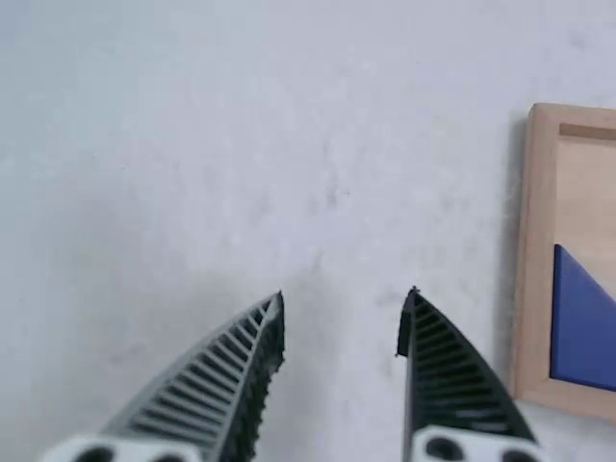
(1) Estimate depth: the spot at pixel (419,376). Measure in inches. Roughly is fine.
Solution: Approximately 4 in.
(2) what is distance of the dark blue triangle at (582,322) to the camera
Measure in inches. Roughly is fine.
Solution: Maybe 6 in.
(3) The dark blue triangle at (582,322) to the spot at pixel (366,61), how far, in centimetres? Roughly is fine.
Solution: 13 cm
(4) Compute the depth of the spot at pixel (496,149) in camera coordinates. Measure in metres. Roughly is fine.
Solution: I'd estimate 0.17 m.
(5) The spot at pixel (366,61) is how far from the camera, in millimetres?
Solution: 192 mm from the camera.
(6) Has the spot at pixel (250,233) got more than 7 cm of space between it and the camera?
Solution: yes
